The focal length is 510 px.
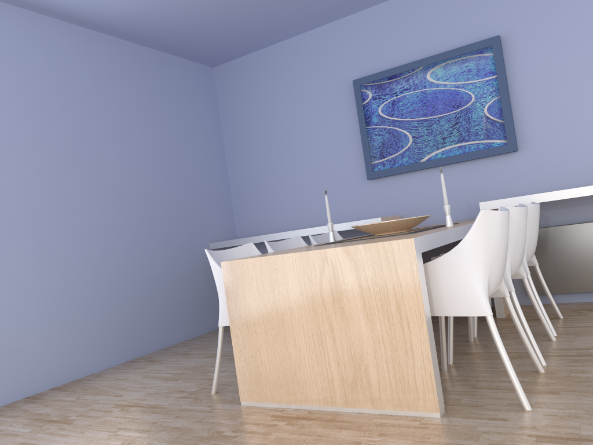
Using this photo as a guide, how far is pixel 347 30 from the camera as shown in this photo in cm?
468

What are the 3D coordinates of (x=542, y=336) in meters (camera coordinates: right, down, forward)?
(1.45, 0.67, 3.02)

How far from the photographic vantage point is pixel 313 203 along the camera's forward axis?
495 centimetres

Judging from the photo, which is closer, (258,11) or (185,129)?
(258,11)

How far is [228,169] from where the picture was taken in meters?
5.47

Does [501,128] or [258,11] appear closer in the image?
[501,128]

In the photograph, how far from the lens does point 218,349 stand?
2.80 metres

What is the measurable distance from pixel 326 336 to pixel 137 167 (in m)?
2.79

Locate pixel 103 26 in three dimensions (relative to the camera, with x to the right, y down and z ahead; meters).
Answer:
(-1.56, -1.59, 4.17)

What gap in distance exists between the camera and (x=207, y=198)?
5.13m

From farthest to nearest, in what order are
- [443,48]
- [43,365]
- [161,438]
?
[443,48]
[43,365]
[161,438]

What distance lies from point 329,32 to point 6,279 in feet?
11.1

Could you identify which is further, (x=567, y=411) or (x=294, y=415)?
(x=294, y=415)

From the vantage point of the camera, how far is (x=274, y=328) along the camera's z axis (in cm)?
242

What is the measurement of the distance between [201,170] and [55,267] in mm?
1855

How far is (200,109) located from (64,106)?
5.15 ft

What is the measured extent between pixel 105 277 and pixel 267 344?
2055 mm

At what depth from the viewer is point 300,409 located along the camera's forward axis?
2.36m

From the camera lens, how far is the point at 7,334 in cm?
331

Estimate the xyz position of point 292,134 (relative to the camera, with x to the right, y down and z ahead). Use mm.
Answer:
(-37, -860, 5032)

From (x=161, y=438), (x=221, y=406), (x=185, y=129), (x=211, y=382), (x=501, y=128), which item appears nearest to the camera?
(x=161, y=438)

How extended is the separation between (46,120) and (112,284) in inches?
51.9

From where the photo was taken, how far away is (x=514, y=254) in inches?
104
